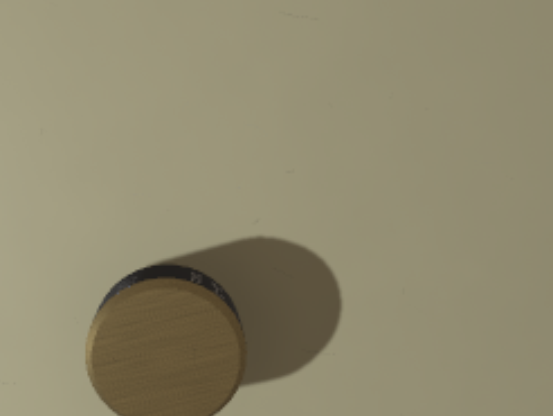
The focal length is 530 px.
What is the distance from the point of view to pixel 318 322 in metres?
0.318

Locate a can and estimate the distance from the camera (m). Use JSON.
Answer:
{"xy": [167, 347], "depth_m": 0.269}

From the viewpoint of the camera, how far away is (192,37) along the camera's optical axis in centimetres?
27.9

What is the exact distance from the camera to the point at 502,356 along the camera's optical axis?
34.0cm

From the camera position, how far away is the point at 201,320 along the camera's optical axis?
27.0 cm

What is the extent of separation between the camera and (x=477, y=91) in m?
0.310

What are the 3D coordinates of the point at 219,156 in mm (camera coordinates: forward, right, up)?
(292, -33, 28)

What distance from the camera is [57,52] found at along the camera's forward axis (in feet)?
0.881

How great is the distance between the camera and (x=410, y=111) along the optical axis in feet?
1.004

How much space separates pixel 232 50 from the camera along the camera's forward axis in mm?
284
